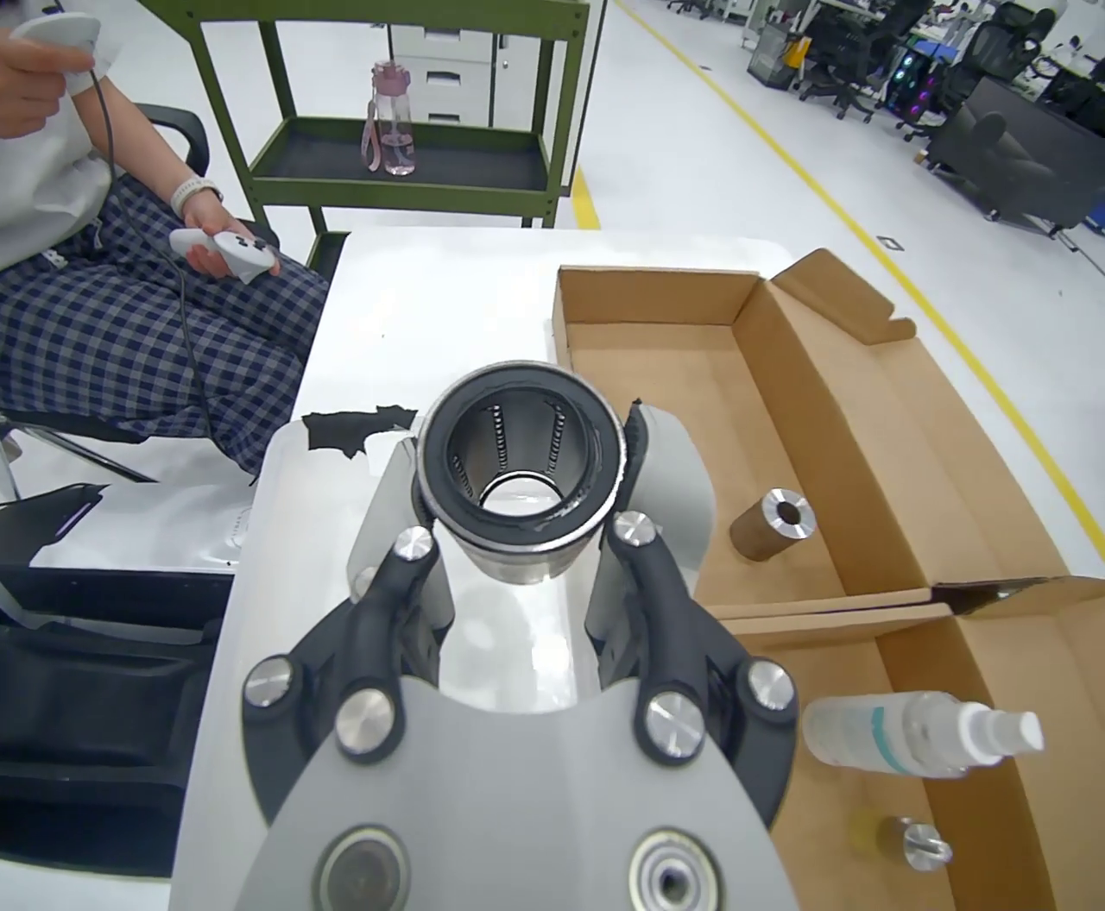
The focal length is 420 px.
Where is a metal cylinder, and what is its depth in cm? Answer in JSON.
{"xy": [780, 520], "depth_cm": 27.9}
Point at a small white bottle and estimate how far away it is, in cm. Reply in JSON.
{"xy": [930, 735], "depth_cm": 16.8}
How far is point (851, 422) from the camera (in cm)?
31.3
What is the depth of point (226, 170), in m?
1.714
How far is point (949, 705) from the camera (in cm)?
17.2
